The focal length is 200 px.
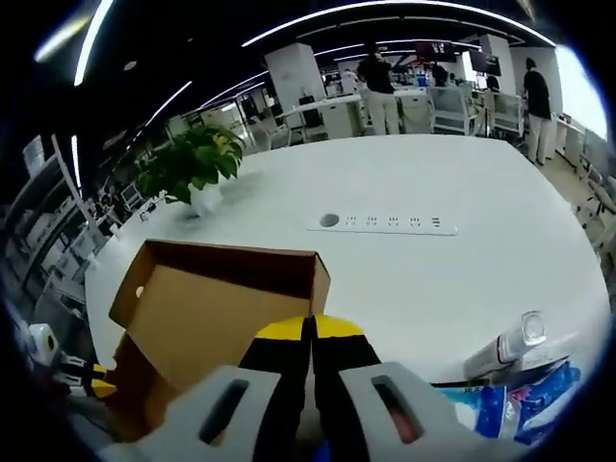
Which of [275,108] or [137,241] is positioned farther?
[275,108]

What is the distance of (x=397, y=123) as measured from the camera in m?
2.17

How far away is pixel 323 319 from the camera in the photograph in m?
0.10

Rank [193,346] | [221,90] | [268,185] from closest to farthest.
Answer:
[193,346] < [268,185] < [221,90]

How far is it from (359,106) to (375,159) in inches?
111.52

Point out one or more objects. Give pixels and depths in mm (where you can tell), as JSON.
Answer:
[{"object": "white tube", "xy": [505, 346]}, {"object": "lid", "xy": [212, 298], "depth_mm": 190}, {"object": "white power strip", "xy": [380, 223], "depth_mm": 361}]

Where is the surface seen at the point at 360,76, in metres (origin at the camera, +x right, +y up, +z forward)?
(0.609, 1.787, 1.859)

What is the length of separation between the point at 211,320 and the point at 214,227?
409mm

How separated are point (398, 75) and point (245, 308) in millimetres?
5699

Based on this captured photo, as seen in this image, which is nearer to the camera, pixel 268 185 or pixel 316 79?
pixel 268 185

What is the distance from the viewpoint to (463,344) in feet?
0.52

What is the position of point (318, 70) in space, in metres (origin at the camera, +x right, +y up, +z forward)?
(0.233, 3.991, 4.038)

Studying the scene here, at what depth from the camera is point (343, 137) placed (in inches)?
109.61

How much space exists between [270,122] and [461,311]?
5.55m

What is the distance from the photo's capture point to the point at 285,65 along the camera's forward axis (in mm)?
3962

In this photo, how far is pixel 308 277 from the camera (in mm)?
163

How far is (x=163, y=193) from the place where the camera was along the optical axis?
3.917 ft

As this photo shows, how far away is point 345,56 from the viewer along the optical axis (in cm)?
408.3
